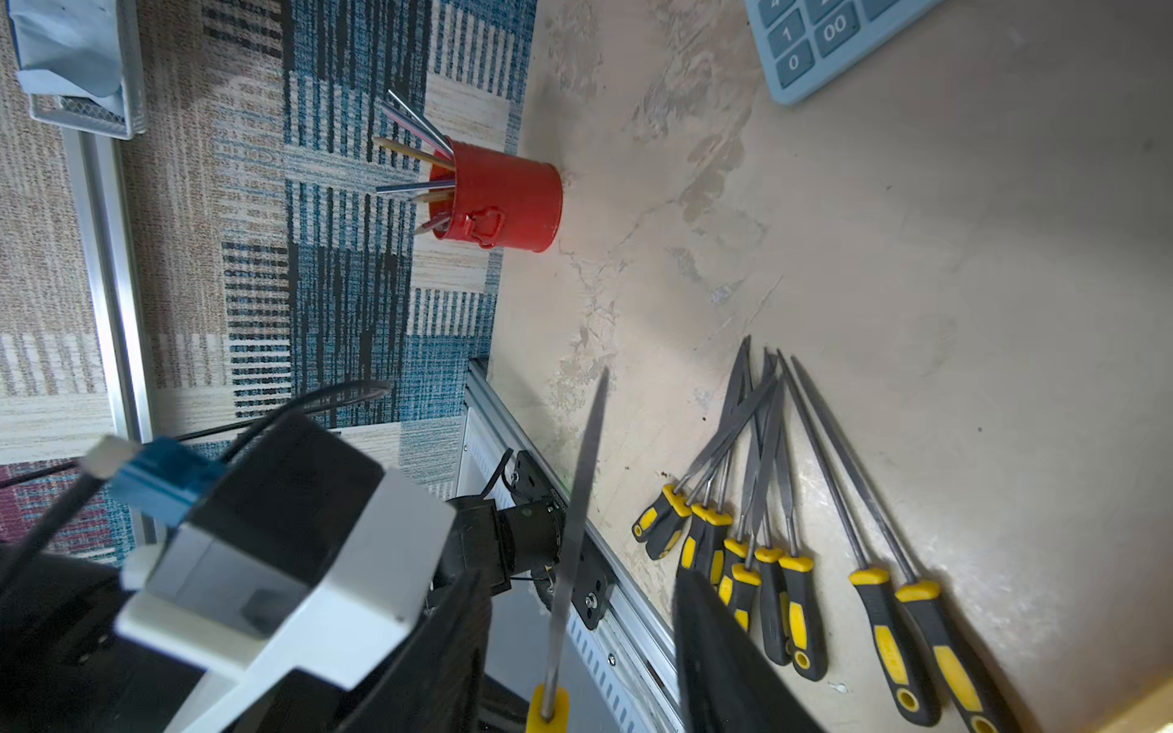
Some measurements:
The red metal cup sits 16 in from the camera.
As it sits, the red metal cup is 4 in tall.
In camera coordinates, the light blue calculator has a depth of 9 in.
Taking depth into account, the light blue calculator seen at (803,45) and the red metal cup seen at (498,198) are 11 in apart.
